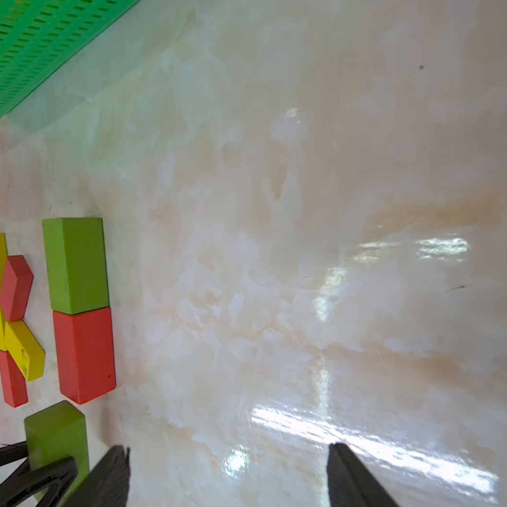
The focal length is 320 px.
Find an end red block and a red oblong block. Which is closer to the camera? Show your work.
End red block: at (82, 330), depth ~ 22.3 cm
Red oblong block: at (14, 383), depth ~ 36.0 cm
Compare the depths: 22.3 < 36.0
Closer: end red block
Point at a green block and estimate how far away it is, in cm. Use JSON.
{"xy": [75, 248], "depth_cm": 21.8}
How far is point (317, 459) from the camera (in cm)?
15.2
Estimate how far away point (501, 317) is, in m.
0.11
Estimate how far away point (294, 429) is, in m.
0.16
